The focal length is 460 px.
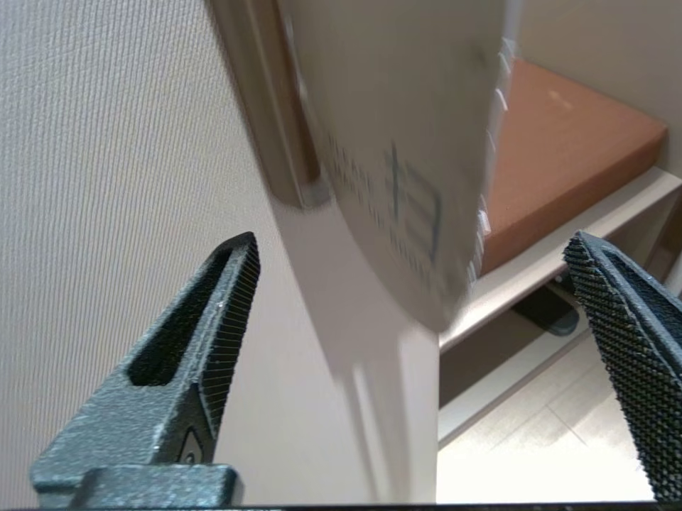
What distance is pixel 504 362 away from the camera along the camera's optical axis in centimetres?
97.5

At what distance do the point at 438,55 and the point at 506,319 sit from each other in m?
1.033

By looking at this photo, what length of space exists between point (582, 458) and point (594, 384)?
16.7 centimetres

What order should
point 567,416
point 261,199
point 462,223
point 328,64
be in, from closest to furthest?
point 462,223
point 328,64
point 261,199
point 567,416

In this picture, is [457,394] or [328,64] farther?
[457,394]

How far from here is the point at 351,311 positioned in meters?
0.291

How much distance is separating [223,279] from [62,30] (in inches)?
3.66

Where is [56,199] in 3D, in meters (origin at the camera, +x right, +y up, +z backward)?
(-0.094, 0.019, -0.161)

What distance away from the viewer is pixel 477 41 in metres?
0.074

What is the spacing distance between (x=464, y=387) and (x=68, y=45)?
3.087 ft

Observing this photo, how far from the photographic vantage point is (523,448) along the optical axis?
3.000 ft

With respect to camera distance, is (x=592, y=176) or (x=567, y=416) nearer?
(x=592, y=176)

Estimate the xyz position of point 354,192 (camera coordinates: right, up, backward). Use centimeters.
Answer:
(0.5, 2.2, -16.1)

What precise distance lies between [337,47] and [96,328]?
0.150m

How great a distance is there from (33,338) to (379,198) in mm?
145

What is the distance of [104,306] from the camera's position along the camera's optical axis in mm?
194

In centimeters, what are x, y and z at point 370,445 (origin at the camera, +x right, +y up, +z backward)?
(2.8, -17.6, -42.5)

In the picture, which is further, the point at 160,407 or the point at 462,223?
the point at 462,223

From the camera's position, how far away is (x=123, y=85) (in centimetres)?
15.2

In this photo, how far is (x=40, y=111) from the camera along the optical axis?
145 mm

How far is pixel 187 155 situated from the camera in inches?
6.94

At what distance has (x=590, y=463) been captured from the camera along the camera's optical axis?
88.3 cm

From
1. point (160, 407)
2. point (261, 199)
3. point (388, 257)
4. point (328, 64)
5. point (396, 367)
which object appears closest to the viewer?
point (160, 407)
